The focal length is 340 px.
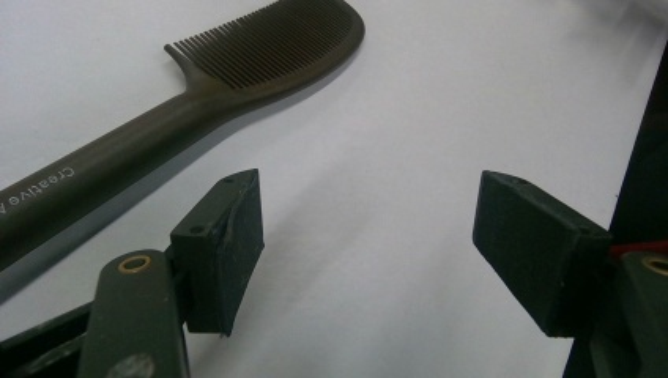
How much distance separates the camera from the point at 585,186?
0.20 metres

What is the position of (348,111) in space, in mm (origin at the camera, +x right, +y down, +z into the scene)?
(8, -39, 172)

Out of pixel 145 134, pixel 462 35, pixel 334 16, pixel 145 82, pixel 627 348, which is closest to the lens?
pixel 627 348

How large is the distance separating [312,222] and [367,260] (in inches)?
1.10

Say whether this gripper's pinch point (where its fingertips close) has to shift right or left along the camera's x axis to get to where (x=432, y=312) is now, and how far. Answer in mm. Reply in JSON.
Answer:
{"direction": "right", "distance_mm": 31}

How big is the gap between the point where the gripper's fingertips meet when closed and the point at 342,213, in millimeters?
36

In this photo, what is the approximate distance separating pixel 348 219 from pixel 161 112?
0.09 metres

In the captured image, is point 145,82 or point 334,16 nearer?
point 145,82

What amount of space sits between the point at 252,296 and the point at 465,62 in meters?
0.19

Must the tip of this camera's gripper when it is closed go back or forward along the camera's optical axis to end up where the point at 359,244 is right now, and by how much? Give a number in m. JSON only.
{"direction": "forward", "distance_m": 0.032}

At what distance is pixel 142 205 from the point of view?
0.12 meters

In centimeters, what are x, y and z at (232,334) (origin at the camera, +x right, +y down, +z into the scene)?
(-3.4, 5.0, 11.7)

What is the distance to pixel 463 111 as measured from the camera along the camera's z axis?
0.20 meters

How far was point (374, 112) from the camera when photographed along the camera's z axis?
17.6 cm

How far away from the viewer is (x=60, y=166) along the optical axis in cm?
10.5

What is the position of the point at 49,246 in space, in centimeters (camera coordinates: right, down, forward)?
(-9.3, 1.9, 11.2)

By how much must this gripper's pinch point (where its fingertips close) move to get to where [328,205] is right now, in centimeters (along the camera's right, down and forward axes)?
(-1.2, 0.1, 3.5)

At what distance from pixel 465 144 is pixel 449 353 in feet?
0.35

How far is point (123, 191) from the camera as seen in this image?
0.12 metres

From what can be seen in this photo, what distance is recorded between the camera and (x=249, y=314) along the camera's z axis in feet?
0.40

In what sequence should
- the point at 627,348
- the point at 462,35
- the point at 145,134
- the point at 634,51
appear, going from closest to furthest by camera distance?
the point at 627,348 < the point at 145,134 < the point at 462,35 < the point at 634,51

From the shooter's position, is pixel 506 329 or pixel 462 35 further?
pixel 462 35

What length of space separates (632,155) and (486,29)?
130 mm

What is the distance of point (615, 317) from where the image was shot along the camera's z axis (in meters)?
0.06

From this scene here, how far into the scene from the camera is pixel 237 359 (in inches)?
4.50

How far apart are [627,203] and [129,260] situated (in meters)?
0.27

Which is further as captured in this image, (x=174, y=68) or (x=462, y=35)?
(x=462, y=35)
